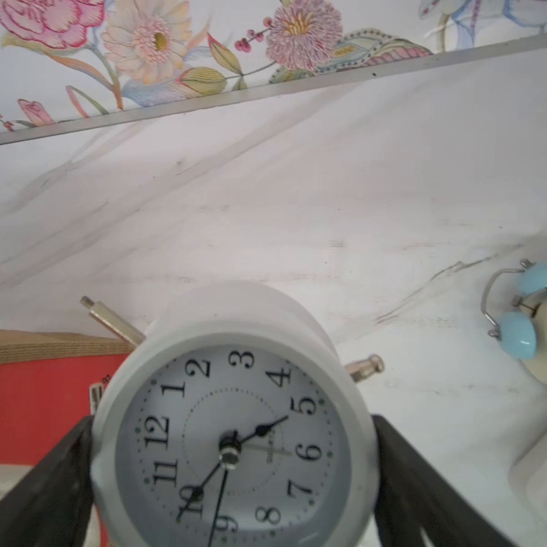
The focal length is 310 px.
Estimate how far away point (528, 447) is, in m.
0.243
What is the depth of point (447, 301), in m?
0.284
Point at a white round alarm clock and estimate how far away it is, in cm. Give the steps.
Location: (234, 427)
Edges: (95, 413), (369, 413)
Apparent span = 369 - 95 = 274 px
True span ≈ 7.6 cm
Depth = focal length × true span / apparent span = 310 × 7.6 / 274 = 8.6 cm
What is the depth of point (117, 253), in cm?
40.7
